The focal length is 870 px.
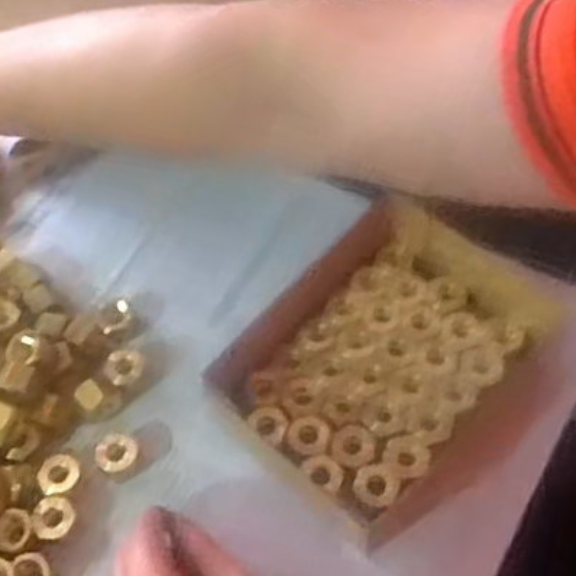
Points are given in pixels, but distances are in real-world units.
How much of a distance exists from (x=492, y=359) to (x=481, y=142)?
18.2 cm

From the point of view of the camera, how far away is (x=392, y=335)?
502 millimetres

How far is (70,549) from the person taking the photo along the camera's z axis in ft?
1.499

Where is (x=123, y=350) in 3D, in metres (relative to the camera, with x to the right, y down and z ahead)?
(-0.096, 0.037, 0.506)

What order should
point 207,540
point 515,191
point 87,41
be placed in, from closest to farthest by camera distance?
1. point 515,191
2. point 87,41
3. point 207,540

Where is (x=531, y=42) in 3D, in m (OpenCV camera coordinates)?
(0.084, -0.084, 0.302)

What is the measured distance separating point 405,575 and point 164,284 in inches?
8.72

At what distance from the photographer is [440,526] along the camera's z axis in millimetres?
469

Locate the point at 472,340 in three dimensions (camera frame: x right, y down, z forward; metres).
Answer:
(0.103, 0.029, 0.497)

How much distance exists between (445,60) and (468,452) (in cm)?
22.8

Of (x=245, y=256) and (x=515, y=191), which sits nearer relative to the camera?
(x=515, y=191)

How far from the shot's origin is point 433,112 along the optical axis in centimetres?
34.2

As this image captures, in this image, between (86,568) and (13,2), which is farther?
(13,2)

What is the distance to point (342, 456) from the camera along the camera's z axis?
0.466m

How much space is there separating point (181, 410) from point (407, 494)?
13.4 cm

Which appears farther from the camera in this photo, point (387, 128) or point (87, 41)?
point (87, 41)

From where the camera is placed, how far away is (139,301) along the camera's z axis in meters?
0.535

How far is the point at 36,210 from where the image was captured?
1.878 ft

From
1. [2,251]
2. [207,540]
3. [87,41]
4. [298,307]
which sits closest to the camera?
[87,41]

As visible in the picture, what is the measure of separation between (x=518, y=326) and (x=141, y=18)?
0.267m

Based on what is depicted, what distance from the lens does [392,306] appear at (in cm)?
51.4

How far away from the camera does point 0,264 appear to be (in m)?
0.524
